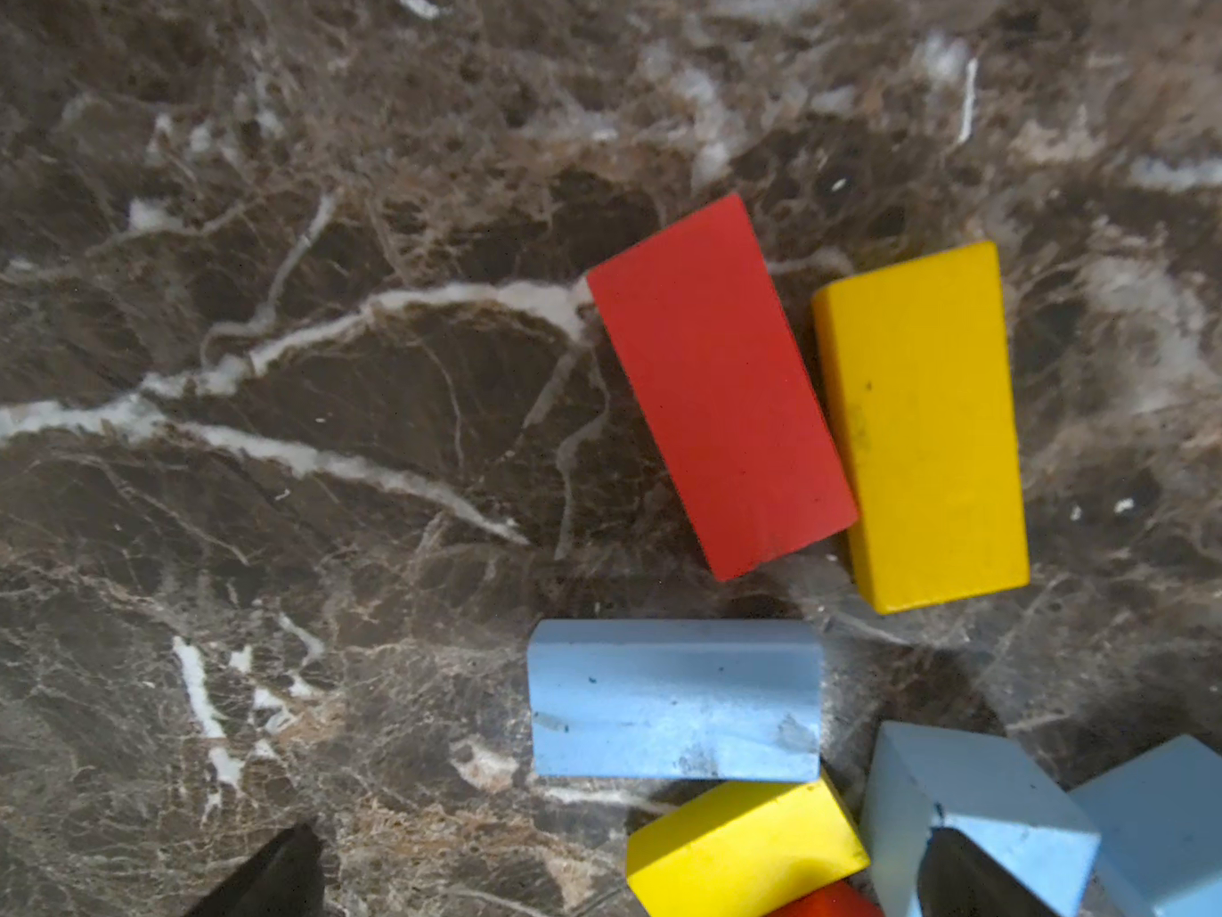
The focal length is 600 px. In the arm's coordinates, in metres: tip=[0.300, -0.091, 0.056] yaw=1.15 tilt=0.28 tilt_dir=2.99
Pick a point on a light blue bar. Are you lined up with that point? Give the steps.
Light blue bar: pixel (652, 697)
Spot straight below the gripper: (631, 749)
Error right in the image ≈ 0.004 m
Error up in the image ≈ 0.011 m
Image right, in the arm's axes = (cos(yaw), sin(yaw)) = (cos(1.15), sin(1.15)) = (0.408, 0.913)
Image up, in the arm's axes = (-sin(yaw), cos(yaw)) = (-0.913, 0.408)
Move = error right * image right + error up * image up = 0.004 * (0.408, 0.913) + 0.011 * (-0.913, 0.408) = (-0.008, 0.008) m
Goal = tip + move = (0.300, -0.091) + (-0.008, 0.008) = (0.292, -0.083) m
Length of the move = sqrt((-0.008)^2 + 0.008^2) = 0.011 m
Lined up (within 0.02 m)? 0.011 < 0.02, so yes
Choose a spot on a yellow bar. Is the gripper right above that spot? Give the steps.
Yellow bar: pixel (907, 322)
Spot straight below the gripper: (631, 749)
Error right in the image ≈ 0.048 m
Error up in the image ≈ 0.079 m
Image right, in the arm's axes = (cos(yaw), sin(yaw)) = (cos(1.15), sin(1.15)) = (0.408, 0.913)
Image up, in the arm's axes = (-sin(yaw), cos(yaw)) = (-0.913, 0.408)
Move = error right * image right + error up * image up = 0.048 * (0.408, 0.913) + 0.079 * (-0.913, 0.408) = (-0.053, 0.076) m
Goal = tip + move = (0.300, -0.091) + (-0.053, 0.076) = (0.247, -0.015) m
Length of the move = sqrt((-0.053)^2 + 0.076^2) = 0.093 m
Lined up (within 0.02 m)? 0.093 >= 0.02, so no
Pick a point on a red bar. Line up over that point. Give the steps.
Red bar: pixel (688, 299)
Spot straight below the gripper: (631, 749)
Error right in the image ≈ 0.010 m
Error up in the image ≈ 0.083 m
Image right, in the arm's axes = (cos(yaw), sin(yaw)) = (cos(1.15), sin(1.15)) = (0.408, 0.913)
Image up, in the arm's axes = (-sin(yaw), cos(yaw)) = (-0.913, 0.408)
Move = error right * image right + error up * image up = 0.010 * (0.408, 0.913) + 0.083 * (-0.913, 0.408) = (-0.072, 0.043) m
Goal = tip + move = (0.300, -0.091) + (-0.072, 0.043) = (0.228, -0.048) m
Length of the move = sqrt((-0.072)^2 + 0.043^2) = 0.084 m
Lined up before moving (within 0.02 m)? 0.084 >= 0.02, so no
